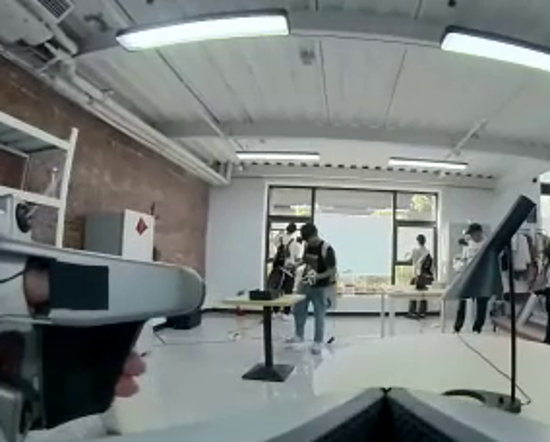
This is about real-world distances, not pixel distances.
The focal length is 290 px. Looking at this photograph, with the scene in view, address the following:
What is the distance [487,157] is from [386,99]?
67.91 inches

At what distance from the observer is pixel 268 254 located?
4127mm

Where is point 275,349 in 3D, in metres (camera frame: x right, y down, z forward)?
(-0.041, 1.201, 2.678)

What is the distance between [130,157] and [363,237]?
2870mm

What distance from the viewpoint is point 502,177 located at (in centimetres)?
314.7

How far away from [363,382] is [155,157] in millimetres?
3602

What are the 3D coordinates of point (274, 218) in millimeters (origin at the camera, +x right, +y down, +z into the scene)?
(-17, -40, 4132)

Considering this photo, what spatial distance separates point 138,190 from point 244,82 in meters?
1.71

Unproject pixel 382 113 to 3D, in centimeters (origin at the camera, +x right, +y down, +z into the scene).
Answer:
(97.6, -106.9, 263.7)

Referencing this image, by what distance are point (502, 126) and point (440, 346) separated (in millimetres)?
2685

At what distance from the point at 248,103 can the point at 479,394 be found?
2.94m

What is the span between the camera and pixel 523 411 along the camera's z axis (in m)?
0.33

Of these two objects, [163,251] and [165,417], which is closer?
[165,417]

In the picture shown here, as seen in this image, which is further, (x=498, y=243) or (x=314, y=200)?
(x=314, y=200)

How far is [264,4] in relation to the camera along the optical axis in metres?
1.63

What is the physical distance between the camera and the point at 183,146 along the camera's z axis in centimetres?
406.3

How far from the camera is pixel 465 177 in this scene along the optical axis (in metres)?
3.35

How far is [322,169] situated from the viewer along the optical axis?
4017mm

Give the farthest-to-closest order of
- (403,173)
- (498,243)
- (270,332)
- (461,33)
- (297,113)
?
(403,173) → (297,113) → (270,332) → (461,33) → (498,243)

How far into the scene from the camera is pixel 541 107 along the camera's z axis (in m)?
1.78

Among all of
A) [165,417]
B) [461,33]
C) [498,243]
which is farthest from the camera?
[165,417]

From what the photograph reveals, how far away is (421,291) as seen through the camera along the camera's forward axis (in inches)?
93.53
